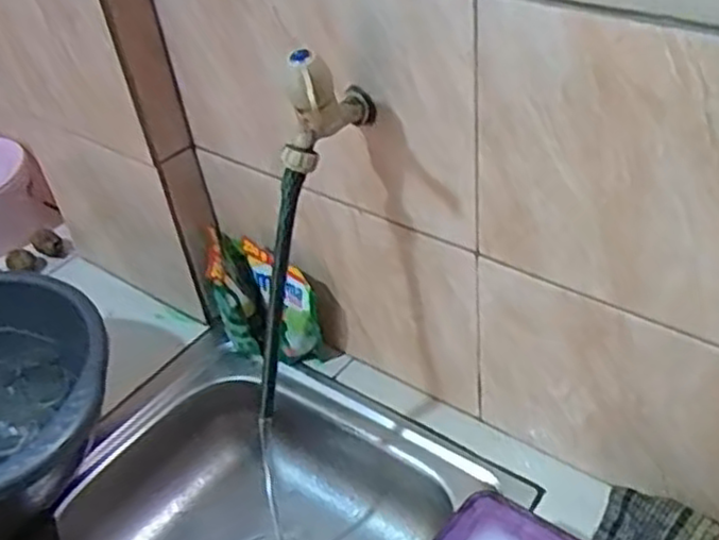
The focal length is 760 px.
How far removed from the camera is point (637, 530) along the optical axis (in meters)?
0.696

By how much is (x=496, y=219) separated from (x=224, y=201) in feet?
1.295

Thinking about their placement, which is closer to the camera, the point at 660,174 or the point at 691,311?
the point at 660,174

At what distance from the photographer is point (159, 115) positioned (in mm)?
906

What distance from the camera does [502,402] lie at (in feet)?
2.769

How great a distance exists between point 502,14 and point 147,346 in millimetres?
686

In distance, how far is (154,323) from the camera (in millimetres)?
1090

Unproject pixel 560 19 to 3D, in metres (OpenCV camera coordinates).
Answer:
(0.141, -0.176, 0.532)

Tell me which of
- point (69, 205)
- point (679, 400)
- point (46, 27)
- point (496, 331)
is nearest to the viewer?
point (679, 400)

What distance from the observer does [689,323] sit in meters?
0.604

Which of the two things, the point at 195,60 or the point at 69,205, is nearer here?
the point at 195,60

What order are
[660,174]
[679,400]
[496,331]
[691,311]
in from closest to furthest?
1. [660,174]
2. [691,311]
3. [679,400]
4. [496,331]

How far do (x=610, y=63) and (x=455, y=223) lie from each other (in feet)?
0.795

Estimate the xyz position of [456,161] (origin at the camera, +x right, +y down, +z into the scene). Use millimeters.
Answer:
(86, -96, 670)

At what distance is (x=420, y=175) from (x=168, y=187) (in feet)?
1.253

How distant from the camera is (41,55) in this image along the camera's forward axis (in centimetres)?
97.9

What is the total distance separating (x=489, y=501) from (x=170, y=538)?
43.8 cm

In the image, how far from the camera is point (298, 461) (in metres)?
0.979

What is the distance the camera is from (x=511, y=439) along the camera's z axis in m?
0.853

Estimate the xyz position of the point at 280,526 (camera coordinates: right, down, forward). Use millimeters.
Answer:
(-95, 314, 939)

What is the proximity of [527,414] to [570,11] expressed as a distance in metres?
0.458

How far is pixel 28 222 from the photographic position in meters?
1.336
